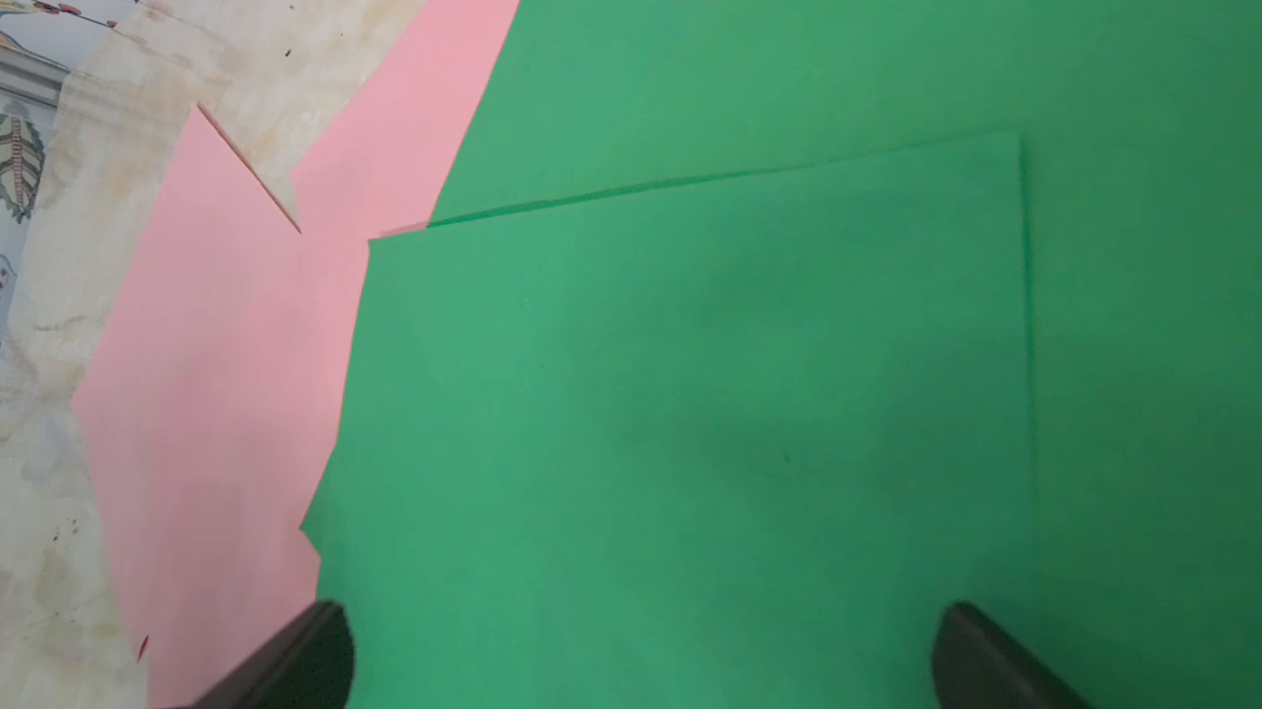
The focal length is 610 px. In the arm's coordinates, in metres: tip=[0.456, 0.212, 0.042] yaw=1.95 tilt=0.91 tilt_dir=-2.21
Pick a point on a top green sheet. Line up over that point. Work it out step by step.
Top green sheet: at (686, 392)
Spot straight below the gripper: (724, 619)
Error right in the picture ≈ -0.007 m
Error up in the picture ≈ 0.041 m
Picture right, in the arm's axes = (cos(yaw), sin(yaw)) = (cos(1.95), sin(1.95)) = (-0.370, 0.929)
Picture up, in the arm's axes = (-sin(yaw), cos(yaw)) = (-0.929, -0.370)
Move = error right × picture right + error up × picture up = -0.007 × (-0.370, 0.929) + 0.041 × (-0.929, -0.370) = (-0.035, -0.022) m
New position = tip + move = (0.456, 0.212) + (-0.035, -0.022) = (0.421, 0.190) m
Distance to move = √((-0.035)² + (-0.022)²) = 0.041 m
Lined up before moving (within 0.02 m)? 0.041 ≥ 0.02, so no
